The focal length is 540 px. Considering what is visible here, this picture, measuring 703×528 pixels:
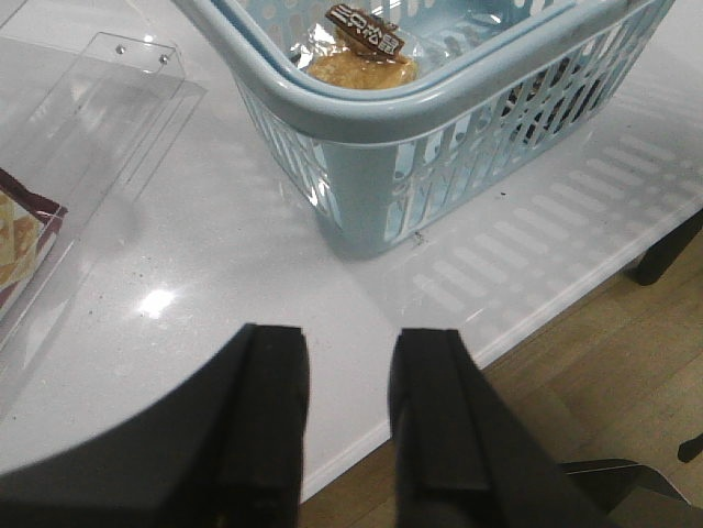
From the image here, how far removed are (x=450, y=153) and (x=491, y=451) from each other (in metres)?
0.25

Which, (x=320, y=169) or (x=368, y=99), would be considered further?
(x=320, y=169)

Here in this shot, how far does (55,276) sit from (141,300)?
0.229ft

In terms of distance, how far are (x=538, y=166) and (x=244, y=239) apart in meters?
0.24

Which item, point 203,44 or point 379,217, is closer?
point 379,217

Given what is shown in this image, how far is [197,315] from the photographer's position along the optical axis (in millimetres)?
376

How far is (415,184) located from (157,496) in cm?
26.8

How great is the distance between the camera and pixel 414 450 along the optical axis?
7.8 cm

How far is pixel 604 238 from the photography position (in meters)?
0.39

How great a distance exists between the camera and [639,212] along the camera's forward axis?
0.40m

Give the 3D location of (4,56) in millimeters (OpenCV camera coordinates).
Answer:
(-334, -176, 521)

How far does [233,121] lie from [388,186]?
0.22m

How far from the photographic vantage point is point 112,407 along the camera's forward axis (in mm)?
346

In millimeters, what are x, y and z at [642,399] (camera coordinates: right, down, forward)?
(583, 322, 1093)

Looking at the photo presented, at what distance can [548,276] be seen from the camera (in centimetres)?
37.9

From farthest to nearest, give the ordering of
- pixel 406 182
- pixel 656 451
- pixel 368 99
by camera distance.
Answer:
1. pixel 656 451
2. pixel 406 182
3. pixel 368 99

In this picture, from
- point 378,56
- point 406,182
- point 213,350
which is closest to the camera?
point 406,182

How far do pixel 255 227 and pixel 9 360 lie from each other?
0.19m

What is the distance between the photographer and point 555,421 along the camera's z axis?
1.08 metres

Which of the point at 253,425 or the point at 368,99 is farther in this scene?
the point at 368,99

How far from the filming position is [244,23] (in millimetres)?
246

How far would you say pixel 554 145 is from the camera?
43.5 cm

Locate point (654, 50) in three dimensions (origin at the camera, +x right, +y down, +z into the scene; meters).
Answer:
(0.268, -0.168, 0.483)
